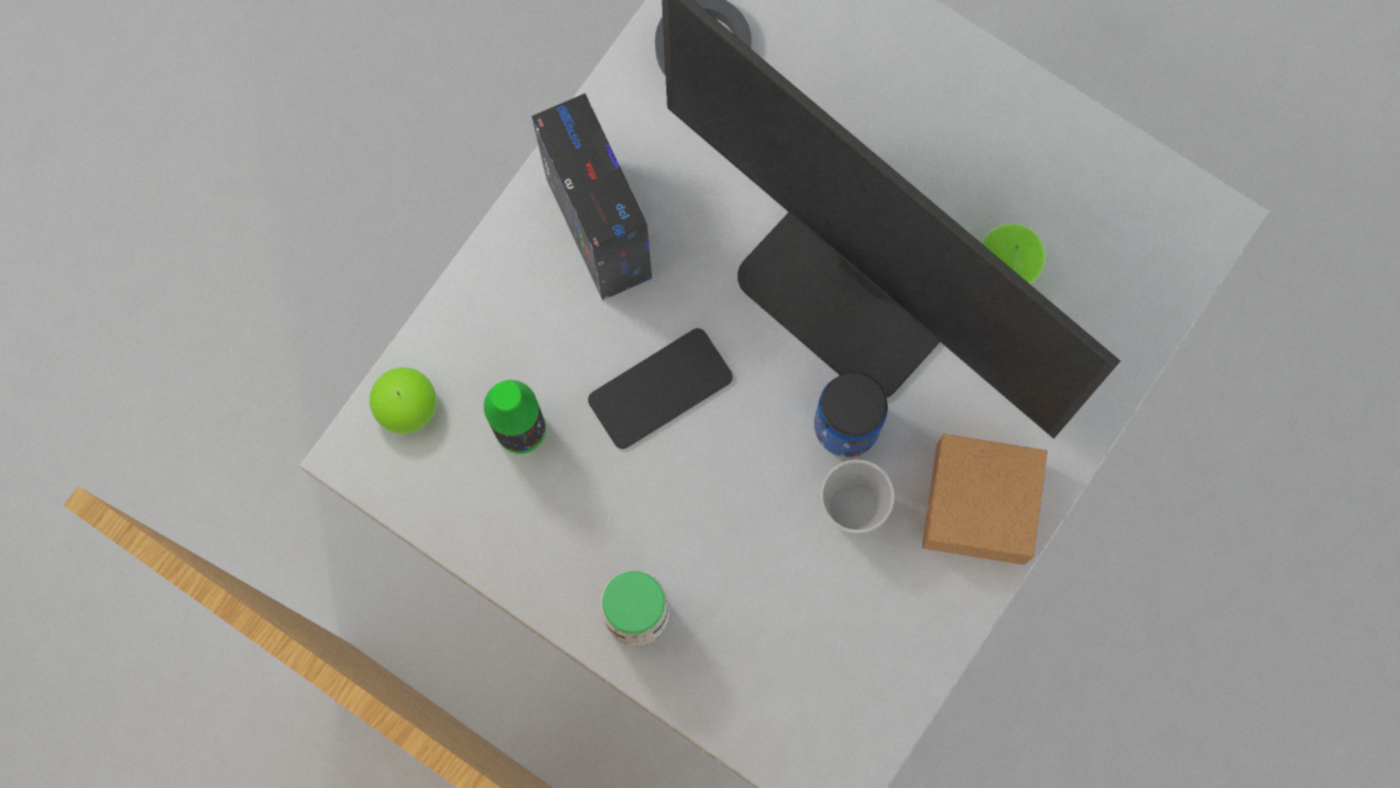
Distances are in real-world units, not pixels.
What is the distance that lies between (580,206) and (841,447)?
0.377 m

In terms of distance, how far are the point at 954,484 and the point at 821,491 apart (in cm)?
14.0

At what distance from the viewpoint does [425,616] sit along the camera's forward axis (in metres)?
3.106

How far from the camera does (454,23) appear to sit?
10.836ft

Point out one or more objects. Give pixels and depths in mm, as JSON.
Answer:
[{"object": "jar", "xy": [635, 607], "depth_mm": 2113}, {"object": "box", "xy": [593, 196], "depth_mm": 2103}]

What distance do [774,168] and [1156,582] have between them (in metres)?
1.256

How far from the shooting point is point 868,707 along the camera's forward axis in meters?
2.202

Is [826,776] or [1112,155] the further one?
[1112,155]

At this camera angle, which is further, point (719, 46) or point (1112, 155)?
point (1112, 155)

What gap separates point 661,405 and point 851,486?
0.728ft

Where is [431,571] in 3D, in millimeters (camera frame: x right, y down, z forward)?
(-399, 264, 3120)

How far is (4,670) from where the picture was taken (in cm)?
309.0

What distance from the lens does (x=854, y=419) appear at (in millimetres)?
2148

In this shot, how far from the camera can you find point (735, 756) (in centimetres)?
219.1

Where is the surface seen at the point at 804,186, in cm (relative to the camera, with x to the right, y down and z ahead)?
(10.5, -20.9, 210.9)

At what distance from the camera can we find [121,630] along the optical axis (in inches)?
122.13

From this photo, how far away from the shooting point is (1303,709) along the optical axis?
3.074 metres
